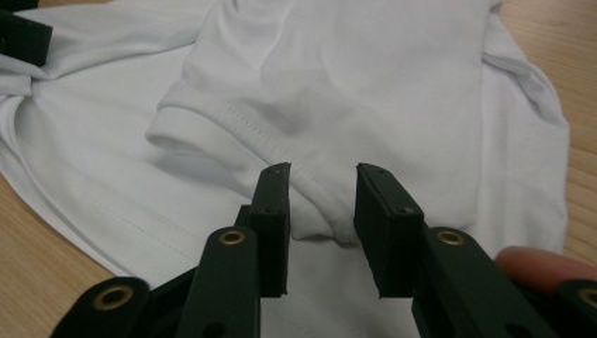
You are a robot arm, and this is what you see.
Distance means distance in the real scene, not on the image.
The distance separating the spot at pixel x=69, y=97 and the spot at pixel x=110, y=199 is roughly 7 centimeters.
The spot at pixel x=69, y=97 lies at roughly 15 centimeters from the camera.
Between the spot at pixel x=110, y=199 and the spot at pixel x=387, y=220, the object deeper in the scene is the spot at pixel x=110, y=199.
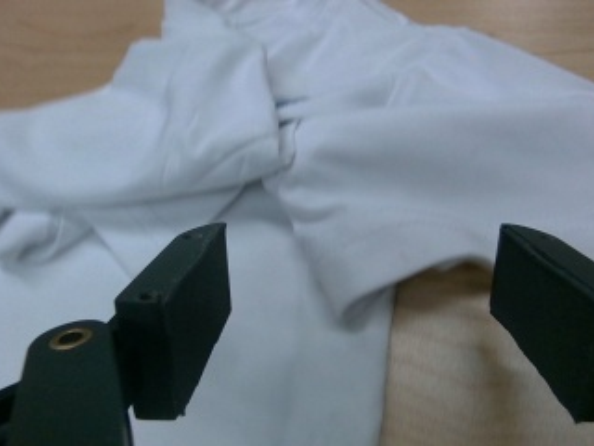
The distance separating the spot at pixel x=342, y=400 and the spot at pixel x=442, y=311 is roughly 4 centimeters.
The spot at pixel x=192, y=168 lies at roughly 15 centimeters from the camera.
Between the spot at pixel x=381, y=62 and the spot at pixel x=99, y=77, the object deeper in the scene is the spot at pixel x=99, y=77.
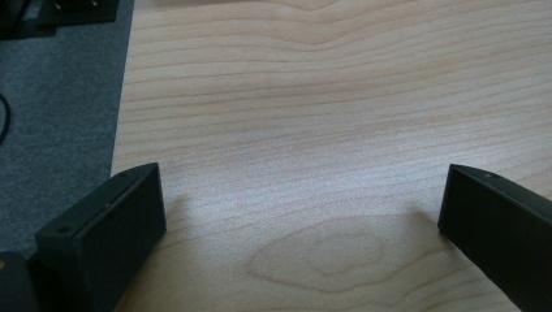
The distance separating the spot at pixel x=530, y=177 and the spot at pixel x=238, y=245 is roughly 11 centimeters.
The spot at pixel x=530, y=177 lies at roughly 11 centimeters from the camera.
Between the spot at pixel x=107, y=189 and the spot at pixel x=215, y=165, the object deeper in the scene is the spot at pixel x=215, y=165.
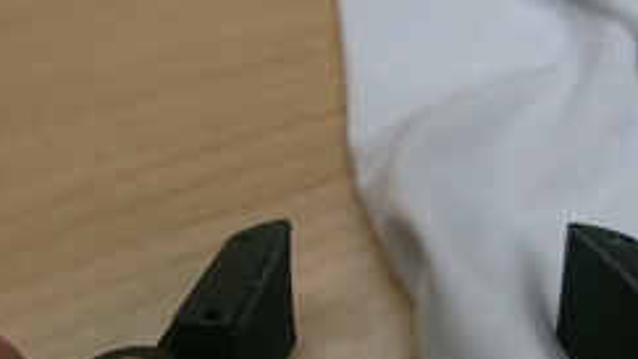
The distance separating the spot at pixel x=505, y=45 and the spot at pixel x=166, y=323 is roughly 11 centimeters.
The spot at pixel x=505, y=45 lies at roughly 15 centimeters from the camera.
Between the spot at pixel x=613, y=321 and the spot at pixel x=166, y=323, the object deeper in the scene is the spot at pixel x=166, y=323.
